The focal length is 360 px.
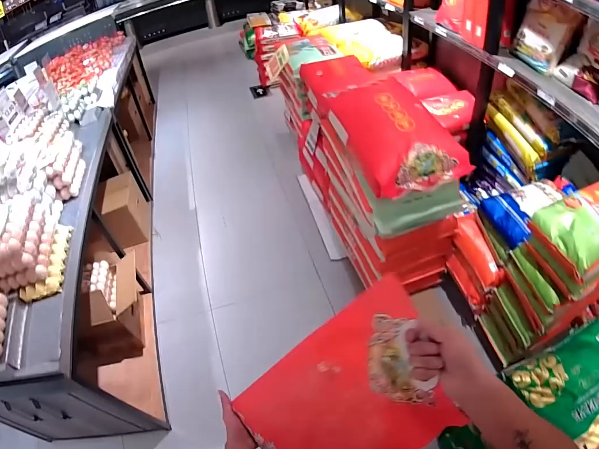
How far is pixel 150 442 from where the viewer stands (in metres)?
1.28

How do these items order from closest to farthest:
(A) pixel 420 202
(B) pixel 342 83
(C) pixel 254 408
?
(C) pixel 254 408
(A) pixel 420 202
(B) pixel 342 83

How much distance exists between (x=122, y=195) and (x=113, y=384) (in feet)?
3.37

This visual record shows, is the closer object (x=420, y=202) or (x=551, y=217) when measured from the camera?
(x=551, y=217)

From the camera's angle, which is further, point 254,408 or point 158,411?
point 158,411

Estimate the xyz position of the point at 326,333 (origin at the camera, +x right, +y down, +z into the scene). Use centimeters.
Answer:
(4.0, 16.5, 51.5)

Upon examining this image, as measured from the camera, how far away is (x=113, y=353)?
139.5 cm

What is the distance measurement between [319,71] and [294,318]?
126.2 cm

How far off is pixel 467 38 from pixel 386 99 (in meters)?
0.74

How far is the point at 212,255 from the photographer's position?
1.93m

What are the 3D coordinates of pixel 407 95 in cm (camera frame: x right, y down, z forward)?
(41.9, -50.2, 127.3)

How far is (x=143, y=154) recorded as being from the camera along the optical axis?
2.58 metres

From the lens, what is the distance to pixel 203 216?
2131 millimetres

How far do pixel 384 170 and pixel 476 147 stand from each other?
1032mm

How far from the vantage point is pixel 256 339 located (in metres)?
1.61

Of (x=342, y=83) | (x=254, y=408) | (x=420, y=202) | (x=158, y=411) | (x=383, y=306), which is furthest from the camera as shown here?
(x=342, y=83)

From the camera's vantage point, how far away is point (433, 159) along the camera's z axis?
3.653ft

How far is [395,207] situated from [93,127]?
4.891ft

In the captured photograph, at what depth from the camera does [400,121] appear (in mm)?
1156

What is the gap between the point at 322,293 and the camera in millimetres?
1714

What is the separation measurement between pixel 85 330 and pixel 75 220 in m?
0.48

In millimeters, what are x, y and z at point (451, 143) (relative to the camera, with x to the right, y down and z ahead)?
(528, -282, 1128)
